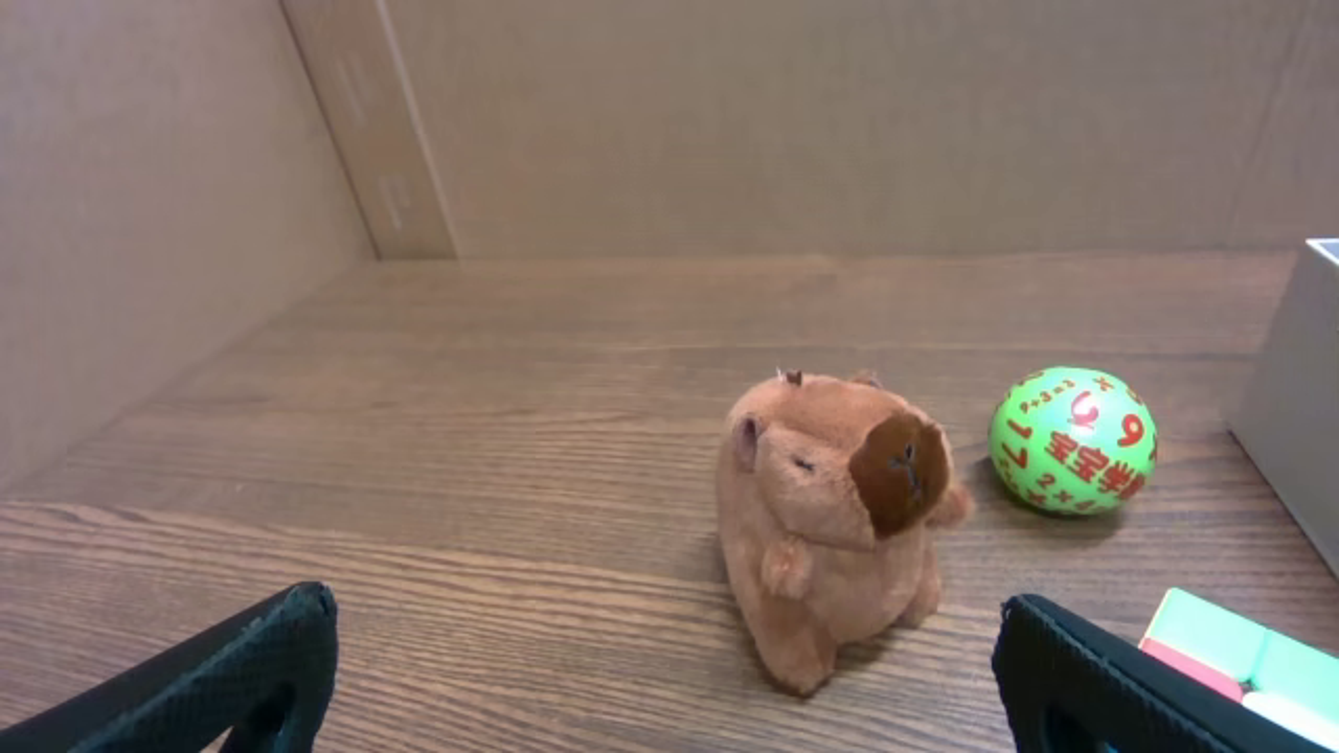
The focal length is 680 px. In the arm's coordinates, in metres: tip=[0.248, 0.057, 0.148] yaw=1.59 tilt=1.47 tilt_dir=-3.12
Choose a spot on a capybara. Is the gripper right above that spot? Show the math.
Capybara: pixel (831, 519)
Going straight down, the gripper lands: below the picture
Offset right in the picture: about 0.044 m
Offset up in the picture: about 0.096 m
Picture right, in the arm's axes = (cos(yaw), sin(yaw)) = (cos(1.59), sin(1.59)) = (-0.019, 1.000)
Picture up, in the arm's axes = (-sin(yaw), cos(yaw)) = (-1.000, -0.019)
Move = offset right * picture right + offset up * picture up = 0.044 * (-0.019, 1.000) + 0.096 * (-1.000, -0.019) = (-0.097, 0.042) m
New position = tip + move = (0.248, 0.057) + (-0.097, 0.042) = (0.151, 0.099) m
Length of the move = sqrt((-0.097)^2 + 0.042^2) = 0.106 m
Lined up (within 0.02 m)? 0.106 >= 0.02, so no
